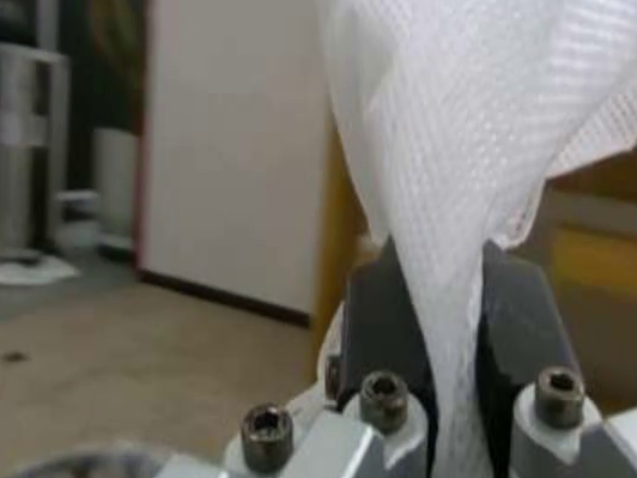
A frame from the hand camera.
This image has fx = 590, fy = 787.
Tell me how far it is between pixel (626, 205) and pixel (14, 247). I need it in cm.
233.3 cm
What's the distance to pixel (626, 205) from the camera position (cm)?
171.6 cm
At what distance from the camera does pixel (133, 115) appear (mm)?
2844 mm
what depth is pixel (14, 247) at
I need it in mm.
2523 mm
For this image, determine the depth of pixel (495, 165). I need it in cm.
12.4 cm
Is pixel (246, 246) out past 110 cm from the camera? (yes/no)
Yes
